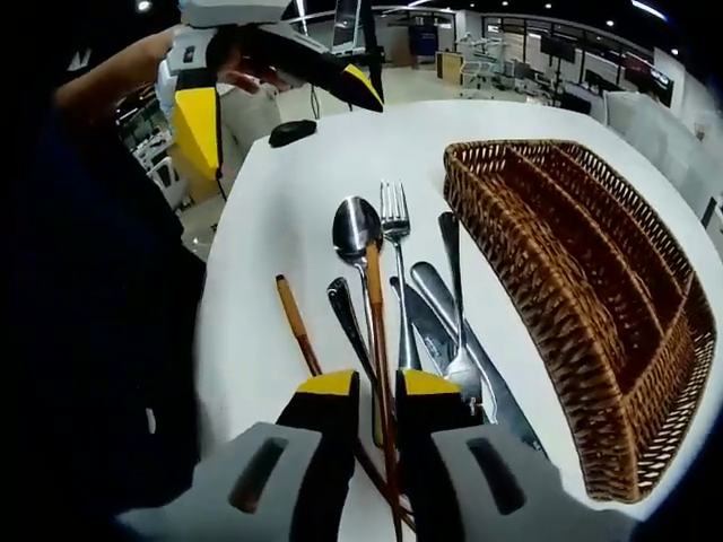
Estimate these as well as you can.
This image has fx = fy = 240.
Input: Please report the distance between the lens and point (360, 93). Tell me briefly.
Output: From where the picture was taken, point (360, 93) is about 154 millimeters away.
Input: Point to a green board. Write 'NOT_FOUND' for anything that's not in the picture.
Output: NOT_FOUND
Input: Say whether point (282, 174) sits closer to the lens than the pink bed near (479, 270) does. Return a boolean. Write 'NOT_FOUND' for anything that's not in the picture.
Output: NOT_FOUND
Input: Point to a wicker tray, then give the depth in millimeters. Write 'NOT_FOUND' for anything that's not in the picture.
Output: (508, 254), 151 millimeters
